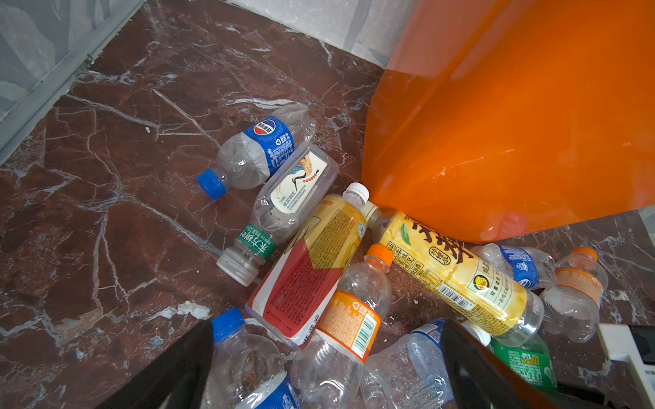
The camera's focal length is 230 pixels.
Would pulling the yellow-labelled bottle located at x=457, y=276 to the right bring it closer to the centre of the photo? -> no
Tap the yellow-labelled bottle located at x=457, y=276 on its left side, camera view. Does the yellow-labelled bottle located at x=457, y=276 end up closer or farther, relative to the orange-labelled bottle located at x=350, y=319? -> farther
